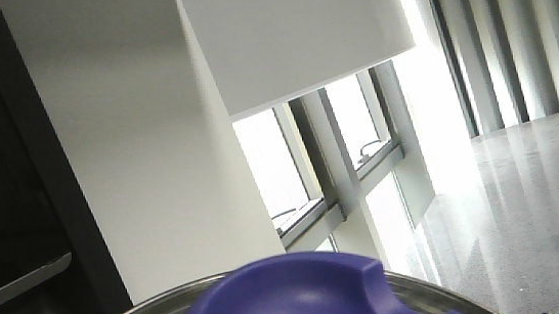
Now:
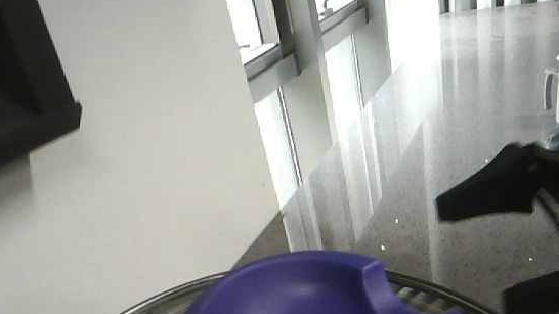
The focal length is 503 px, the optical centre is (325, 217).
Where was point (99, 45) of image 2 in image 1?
[160, 270]
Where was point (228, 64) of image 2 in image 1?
[268, 249]
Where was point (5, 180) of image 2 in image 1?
out of view
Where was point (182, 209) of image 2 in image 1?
out of view
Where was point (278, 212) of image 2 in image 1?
out of view
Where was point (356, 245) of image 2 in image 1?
out of view
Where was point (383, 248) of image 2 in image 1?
out of view
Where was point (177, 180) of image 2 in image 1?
out of view
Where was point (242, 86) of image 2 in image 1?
hidden
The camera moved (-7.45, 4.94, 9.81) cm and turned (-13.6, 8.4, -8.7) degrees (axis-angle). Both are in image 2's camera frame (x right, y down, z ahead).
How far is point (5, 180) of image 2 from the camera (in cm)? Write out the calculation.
In image 1: out of view, so can't triangulate
Depth ≈ 41.2 cm
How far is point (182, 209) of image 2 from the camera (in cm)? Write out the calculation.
In image 1: out of view, so can't triangulate
Depth ≈ 62.8 cm
